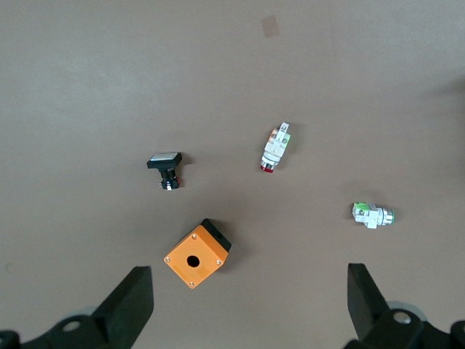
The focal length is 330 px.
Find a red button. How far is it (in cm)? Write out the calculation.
Location: (273, 147)
Opposite edges: (265, 170), (286, 123)
Span in pixels = √((286 − 265)² + (170 − 123)²) = 51 px
Real span ≈ 8.4 cm
Distance from the camera = focal length × real span / span in pixels = 330 × 8.4 / 51 = 54.4 cm
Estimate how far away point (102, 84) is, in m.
0.568
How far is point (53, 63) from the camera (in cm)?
57.0
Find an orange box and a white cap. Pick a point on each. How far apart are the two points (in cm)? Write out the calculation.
Orange box: pixel (196, 251), depth ≈ 54.3 cm
White cap: pixel (167, 170), depth ≈ 56.2 cm
Gap in the image plane ≈ 14.3 cm
Depth gap = 56.2 − 54.3 = 1.9 cm
Distance = √(gap in the image plane² + depth gap²) = √(14.3² + 1.9²) = 14.4 cm
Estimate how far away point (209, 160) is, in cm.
57.6
